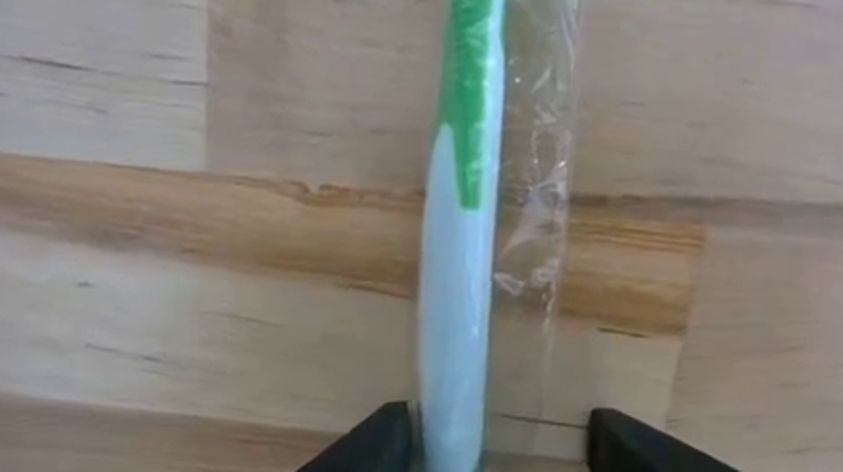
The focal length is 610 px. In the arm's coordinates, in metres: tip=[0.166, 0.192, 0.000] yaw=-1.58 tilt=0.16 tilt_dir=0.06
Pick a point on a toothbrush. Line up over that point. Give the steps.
Toothbrush: pixel (464, 168)
Where the gripper would land: (502, 431)
Gap right in the image ≈ -0.006 m
Gap up in the image ≈ 0.045 m
Image right, in the arm's axes = (cos(yaw), sin(yaw)) = (cos(-1.58), sin(-1.58)) = (-0.009, -1.000)
Image up, in the arm's axes = (-sin(yaw), cos(yaw)) = (1.000, -0.009)
Move = gap right * image right + gap up * image up = -0.006 * (-0.009, -1.000) + 0.045 * (1.000, -0.009) = (0.045, 0.006) m
Target = tip + move = (0.166, 0.192) + (0.045, 0.006) = (0.211, 0.198) m
Length of the move = sqrt(0.045^2 + 0.006^2) = 0.045 m
Already lined up (within 0.02 m)? 0.045 >= 0.02, so no
